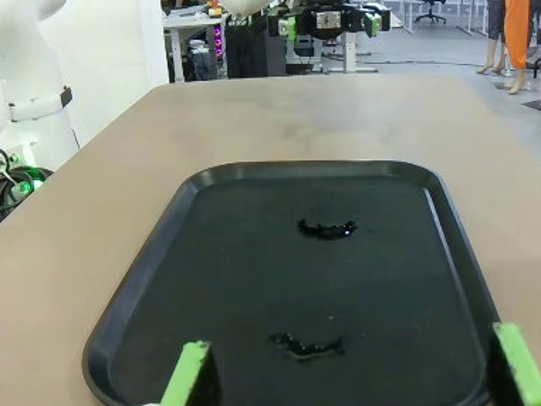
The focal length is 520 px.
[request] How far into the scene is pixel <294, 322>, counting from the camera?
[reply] Relative to the camera, pixel <294, 322> sits at a depth of 325 mm.
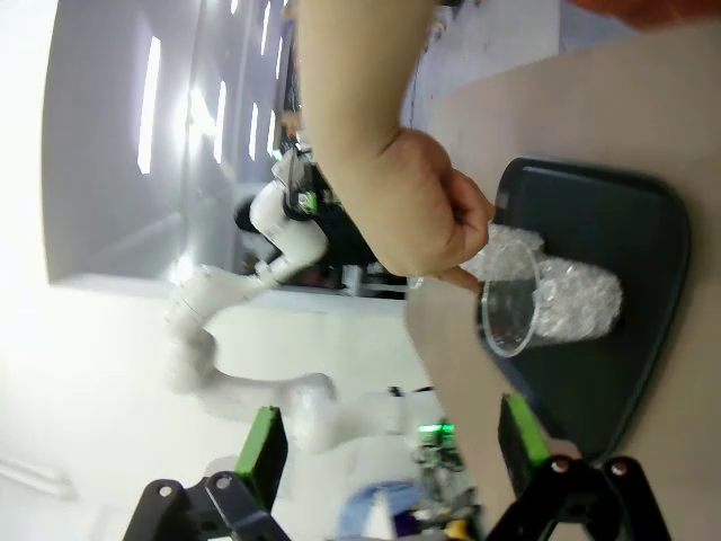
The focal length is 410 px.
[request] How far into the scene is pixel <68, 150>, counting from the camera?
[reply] Relative to the camera, pixel <68, 150> sits at a depth of 1536 mm.
